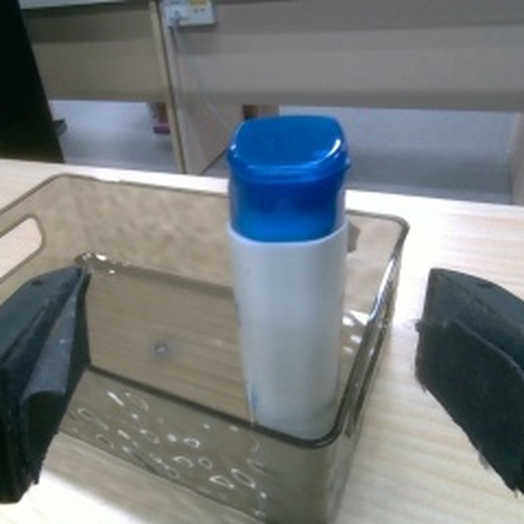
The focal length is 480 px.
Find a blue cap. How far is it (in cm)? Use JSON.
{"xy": [289, 149], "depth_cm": 12.1}
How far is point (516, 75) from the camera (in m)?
1.268
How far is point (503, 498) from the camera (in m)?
0.209
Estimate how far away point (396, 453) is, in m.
0.233
